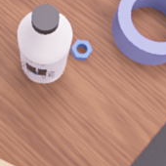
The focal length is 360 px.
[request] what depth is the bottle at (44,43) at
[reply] 39.0 cm
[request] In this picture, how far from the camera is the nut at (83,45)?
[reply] 52.6 cm
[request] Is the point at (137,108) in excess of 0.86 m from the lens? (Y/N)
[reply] N
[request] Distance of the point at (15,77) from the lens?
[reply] 51.0 cm
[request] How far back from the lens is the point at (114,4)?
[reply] 55.6 cm
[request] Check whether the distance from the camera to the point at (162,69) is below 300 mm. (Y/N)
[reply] N
